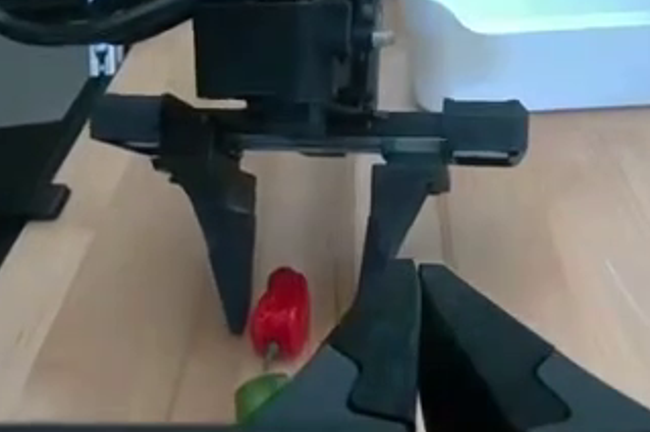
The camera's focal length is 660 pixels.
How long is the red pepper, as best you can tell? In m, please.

Approx. 0.038m.

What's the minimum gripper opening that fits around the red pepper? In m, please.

Approx. 0.023m.

